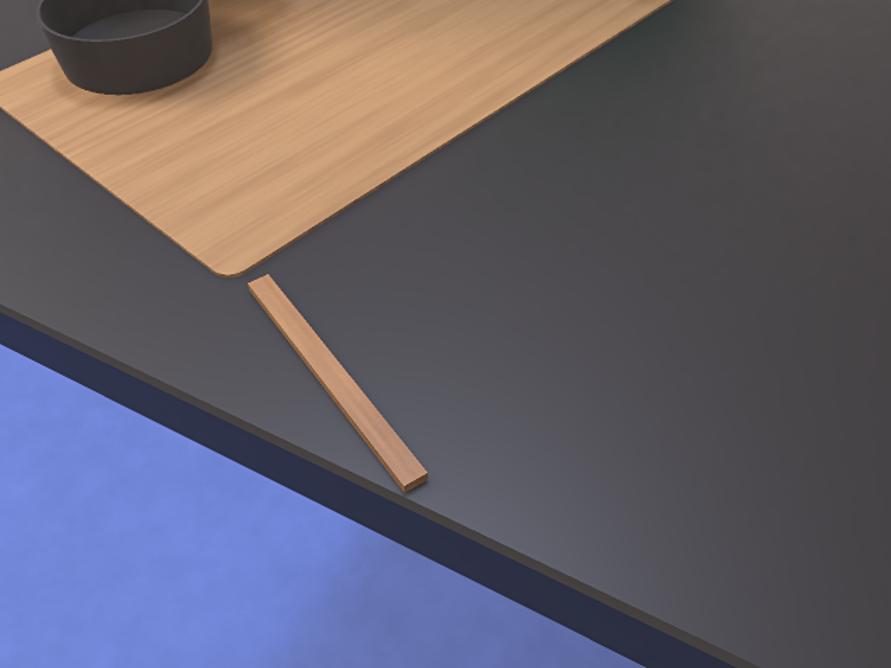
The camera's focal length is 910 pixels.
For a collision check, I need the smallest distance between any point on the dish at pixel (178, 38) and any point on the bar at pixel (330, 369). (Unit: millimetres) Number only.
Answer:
145
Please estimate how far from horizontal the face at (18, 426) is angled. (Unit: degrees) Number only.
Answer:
0
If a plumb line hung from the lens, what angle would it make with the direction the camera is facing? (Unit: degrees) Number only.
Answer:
43
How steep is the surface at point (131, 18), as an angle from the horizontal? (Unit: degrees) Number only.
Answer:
1
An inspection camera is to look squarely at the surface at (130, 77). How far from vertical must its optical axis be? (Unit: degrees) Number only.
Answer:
83
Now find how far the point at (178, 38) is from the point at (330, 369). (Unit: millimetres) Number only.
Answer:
202
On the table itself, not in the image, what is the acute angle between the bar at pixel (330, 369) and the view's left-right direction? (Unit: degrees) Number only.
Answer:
56
